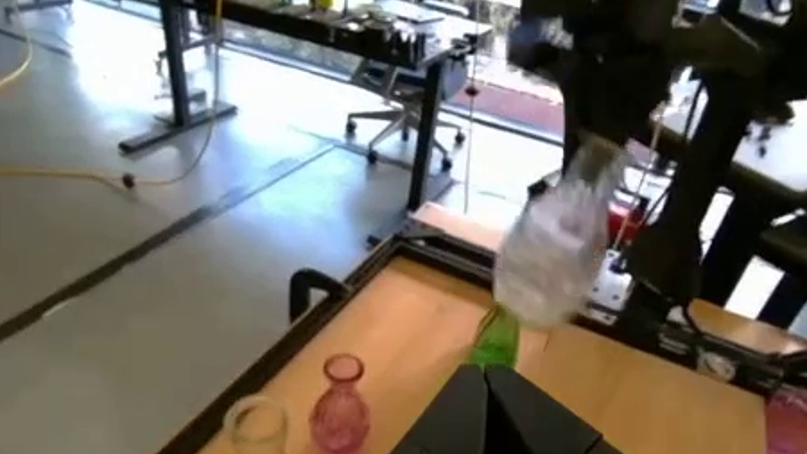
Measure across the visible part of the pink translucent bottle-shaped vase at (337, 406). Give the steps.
True size ≈ 5.0 cm
Opposite edges: (314, 406), (366, 406)
Apparent size = 366 - 314 = 52 px
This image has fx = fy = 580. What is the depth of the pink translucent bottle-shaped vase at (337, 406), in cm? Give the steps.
Distance from the camera = focal length * true size / apparent size = 580 * 5.0 / 52 = 55.8 cm
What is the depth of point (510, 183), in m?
2.98
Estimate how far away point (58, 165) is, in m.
2.56
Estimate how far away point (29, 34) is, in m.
3.74
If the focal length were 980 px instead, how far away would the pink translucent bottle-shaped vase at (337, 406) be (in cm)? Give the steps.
Distance from the camera = focal length * true size / apparent size = 980 * 5.0 / 52 = 94.2 cm
